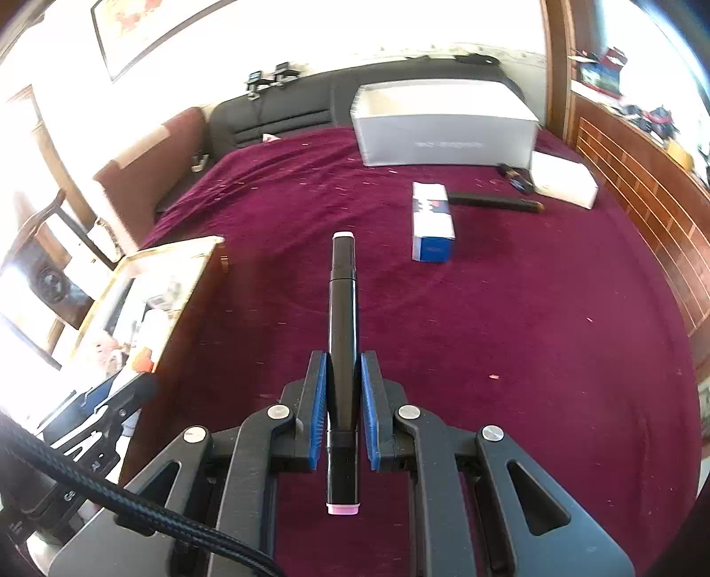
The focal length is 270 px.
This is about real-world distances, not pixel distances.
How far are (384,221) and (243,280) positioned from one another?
0.182 m

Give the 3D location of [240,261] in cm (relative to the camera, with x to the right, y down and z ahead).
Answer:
(-12.8, -3.8, 33.4)

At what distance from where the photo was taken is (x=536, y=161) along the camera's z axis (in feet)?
0.984

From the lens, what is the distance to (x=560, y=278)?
217 mm

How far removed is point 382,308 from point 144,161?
1515 mm

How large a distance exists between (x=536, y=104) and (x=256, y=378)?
1873 mm

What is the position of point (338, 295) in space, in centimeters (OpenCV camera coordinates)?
(-0.1, 0.2, 13.2)

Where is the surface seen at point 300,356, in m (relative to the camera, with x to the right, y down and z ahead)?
(-0.035, 0.056, 0.231)

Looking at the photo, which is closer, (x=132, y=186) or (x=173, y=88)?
(x=132, y=186)

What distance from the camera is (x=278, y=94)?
3.928 ft

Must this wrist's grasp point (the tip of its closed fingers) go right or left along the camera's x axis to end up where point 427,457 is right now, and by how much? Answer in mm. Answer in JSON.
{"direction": "right", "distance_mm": 21}

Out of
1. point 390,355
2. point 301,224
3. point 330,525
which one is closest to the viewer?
point 330,525

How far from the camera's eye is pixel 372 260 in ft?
0.935

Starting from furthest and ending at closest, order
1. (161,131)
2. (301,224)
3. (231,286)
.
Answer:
(161,131)
(301,224)
(231,286)

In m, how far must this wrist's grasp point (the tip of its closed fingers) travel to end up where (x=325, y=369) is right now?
0.024

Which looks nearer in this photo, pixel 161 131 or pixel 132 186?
pixel 132 186

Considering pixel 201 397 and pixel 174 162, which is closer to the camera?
pixel 201 397

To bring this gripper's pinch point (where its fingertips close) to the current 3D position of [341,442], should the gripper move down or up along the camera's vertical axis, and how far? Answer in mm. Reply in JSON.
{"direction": "down", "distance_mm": 23}

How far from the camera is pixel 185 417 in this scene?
0.207 m

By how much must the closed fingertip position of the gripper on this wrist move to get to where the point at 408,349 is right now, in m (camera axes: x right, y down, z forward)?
(0.054, 0.010, 0.084)

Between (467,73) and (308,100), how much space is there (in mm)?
861

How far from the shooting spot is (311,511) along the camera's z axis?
14.5cm

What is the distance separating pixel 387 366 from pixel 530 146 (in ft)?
1.308

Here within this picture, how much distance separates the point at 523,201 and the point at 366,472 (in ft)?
1.149

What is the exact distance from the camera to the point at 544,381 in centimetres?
16.4

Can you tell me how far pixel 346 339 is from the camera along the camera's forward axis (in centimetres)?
11.8

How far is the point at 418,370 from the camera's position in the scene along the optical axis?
7.86 inches
